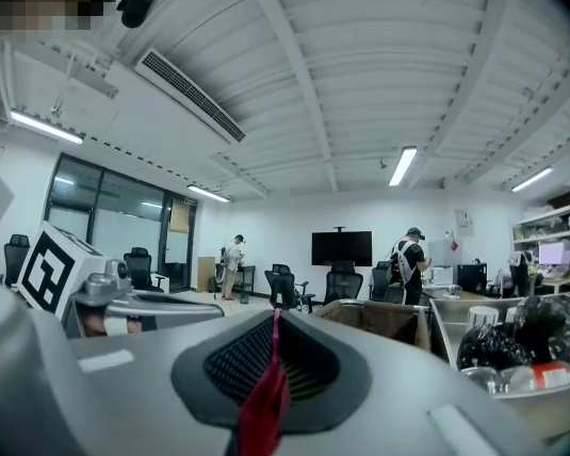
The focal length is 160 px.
The picture puts the spot at [331, 63] at a depth of 1.09 metres.
The depth at the spot at [240, 78] is 1.24 metres.
The depth of the spot at [254, 276] exceeds that of the spot at [228, 79] by 2.63 metres.
The spot at [307, 233] sits 3.62 metres from the camera.
The camera is separated from the spot at [269, 220] by 3.98 metres.
The spot at [274, 331] and the spot at [331, 63] are 2.01 metres apart.
Relative to the camera, the spot at [274, 331] sits at a depth of 0.11 metres.
